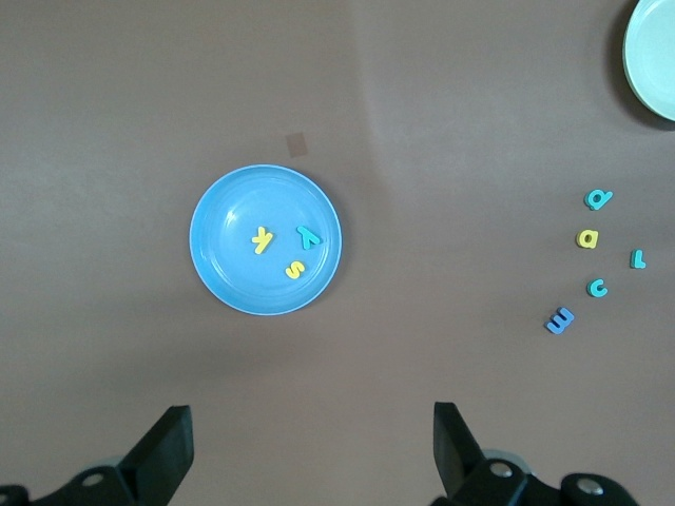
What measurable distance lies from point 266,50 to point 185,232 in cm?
26.2

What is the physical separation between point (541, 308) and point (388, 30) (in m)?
0.432

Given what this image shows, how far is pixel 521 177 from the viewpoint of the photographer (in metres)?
0.552

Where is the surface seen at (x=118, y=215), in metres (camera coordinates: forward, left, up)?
(0.548, 0.300, 0.057)

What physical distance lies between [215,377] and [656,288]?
639 millimetres

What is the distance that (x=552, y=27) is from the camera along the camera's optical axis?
0.529m

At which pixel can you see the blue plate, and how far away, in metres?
(217, 247), 0.545 metres

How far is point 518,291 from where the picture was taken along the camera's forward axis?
57.2cm

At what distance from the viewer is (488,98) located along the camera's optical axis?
0.539m

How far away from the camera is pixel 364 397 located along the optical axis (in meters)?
0.588

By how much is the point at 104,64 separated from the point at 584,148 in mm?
644

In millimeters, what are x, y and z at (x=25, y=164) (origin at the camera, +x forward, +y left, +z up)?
(537, 418, 123)

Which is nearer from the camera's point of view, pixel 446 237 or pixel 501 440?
pixel 446 237

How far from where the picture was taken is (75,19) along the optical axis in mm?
516

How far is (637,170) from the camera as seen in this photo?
0.554 m

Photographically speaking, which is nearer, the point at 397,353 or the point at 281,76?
the point at 281,76

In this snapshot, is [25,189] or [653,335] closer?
[25,189]

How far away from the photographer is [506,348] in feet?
1.911
